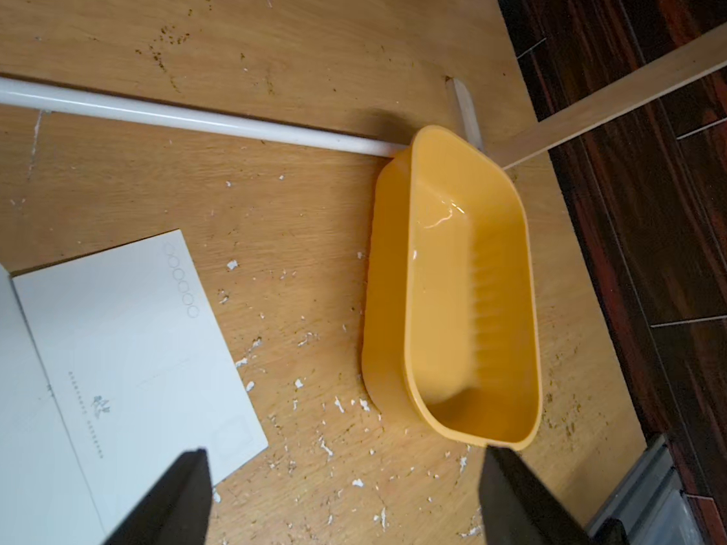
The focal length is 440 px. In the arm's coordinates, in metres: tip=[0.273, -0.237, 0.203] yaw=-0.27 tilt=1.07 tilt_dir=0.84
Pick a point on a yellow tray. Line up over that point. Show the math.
Yellow tray: pixel (454, 303)
Going straight down, the gripper lands at: (116, 454)
Offset right in the picture ≈ 0.283 m
Offset up in the picture ≈ 0.119 m
Picture right, in the arm's axes = (cos(yaw), sin(yaw)) = (cos(-0.27), sin(-0.27)) = (0.964, -0.267)
Picture up, in the arm's axes = (-sin(yaw), cos(yaw)) = (0.267, 0.964)
Move = offset right × picture right + offset up × picture up = 0.283 × (0.964, -0.267) + 0.119 × (0.267, 0.964) = (0.305, 0.039) m
Target = tip + move = (0.273, -0.237) + (0.305, 0.039) = (0.578, -0.198) m
Distance to move = √(0.305² + 0.039²) = 0.307 m
Lined up before the move (within 0.02 m)? 0.307 ≥ 0.02, so no
